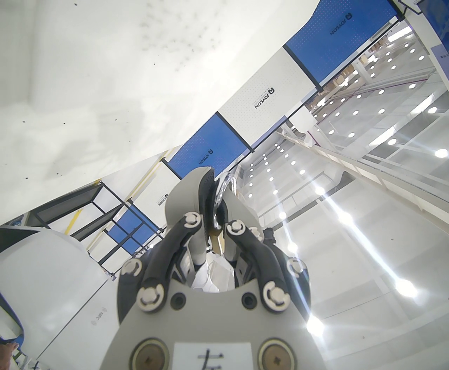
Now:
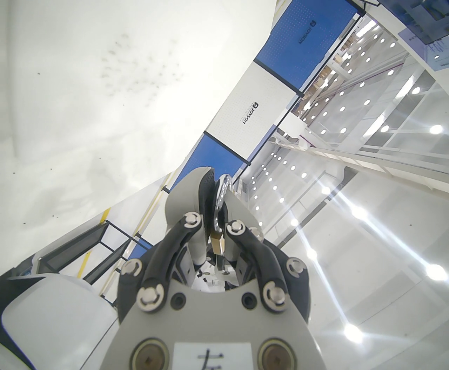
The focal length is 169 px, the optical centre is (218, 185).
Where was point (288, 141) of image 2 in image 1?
[294, 134]
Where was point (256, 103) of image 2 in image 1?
[272, 89]
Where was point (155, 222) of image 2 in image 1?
[148, 192]
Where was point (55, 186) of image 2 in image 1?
[66, 143]
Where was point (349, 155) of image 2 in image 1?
[351, 161]
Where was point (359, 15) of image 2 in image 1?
[397, 19]
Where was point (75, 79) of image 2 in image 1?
[113, 22]
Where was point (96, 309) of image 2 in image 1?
[86, 270]
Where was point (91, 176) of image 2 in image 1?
[102, 138]
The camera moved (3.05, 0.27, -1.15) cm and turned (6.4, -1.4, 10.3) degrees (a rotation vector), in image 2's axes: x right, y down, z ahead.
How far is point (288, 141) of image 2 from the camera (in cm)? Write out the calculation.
In image 1: (294, 134)
Lens distortion: small
With the camera's turn undone = (294, 134) rotated by (-6.4, 1.4, -10.3) degrees = (288, 141)
Disparity in x = 288 - 288 = 0 px, too small to triangulate
Depth: about 981.5 cm
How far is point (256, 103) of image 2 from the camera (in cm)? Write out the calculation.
In image 1: (272, 89)
Lens distortion: small
With the camera's turn undone = (272, 89) rotated by (-6.4, 1.4, -10.3) degrees = (258, 104)
Disparity in x = 258 - 256 = 2 px, too small to triangulate
Depth: about 290.9 cm
